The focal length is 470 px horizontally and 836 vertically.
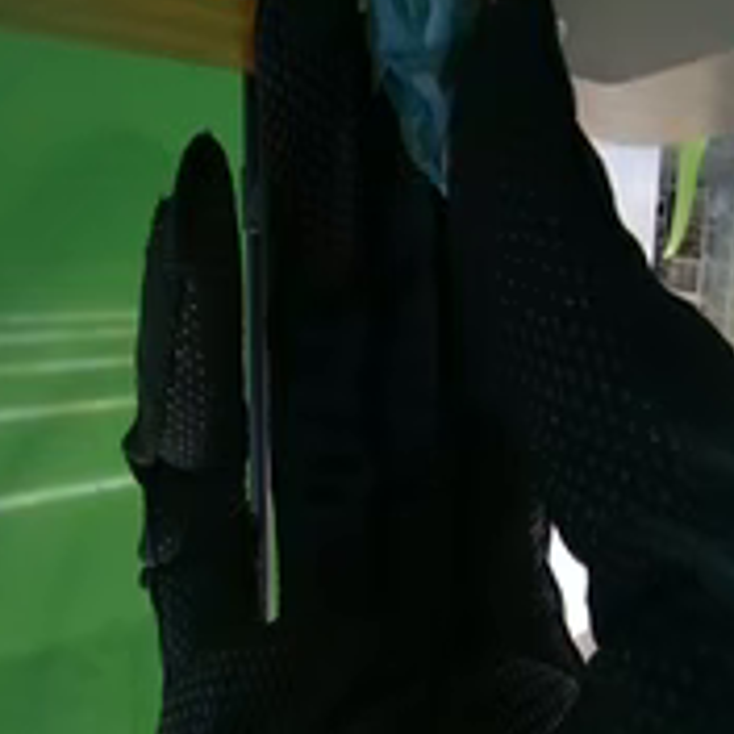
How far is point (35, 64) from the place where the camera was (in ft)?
3.156

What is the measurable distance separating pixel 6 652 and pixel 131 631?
0.254 meters

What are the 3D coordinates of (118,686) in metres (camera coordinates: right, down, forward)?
(-0.624, 0.452, 1.169)

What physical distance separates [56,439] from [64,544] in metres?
0.143

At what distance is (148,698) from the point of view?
1.208 meters

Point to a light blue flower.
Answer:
(414, 31)

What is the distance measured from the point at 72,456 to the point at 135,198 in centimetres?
36.1

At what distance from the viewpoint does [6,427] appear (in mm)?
999

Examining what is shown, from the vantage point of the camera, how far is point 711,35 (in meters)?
0.293

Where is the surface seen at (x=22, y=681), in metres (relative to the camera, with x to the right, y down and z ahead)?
(-0.793, 0.409, 1.069)

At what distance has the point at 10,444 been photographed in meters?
1.006

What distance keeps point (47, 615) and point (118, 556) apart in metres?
0.161

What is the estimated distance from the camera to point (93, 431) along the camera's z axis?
107.7 cm

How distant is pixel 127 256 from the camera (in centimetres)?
106.7

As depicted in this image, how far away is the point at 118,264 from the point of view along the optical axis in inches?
41.79
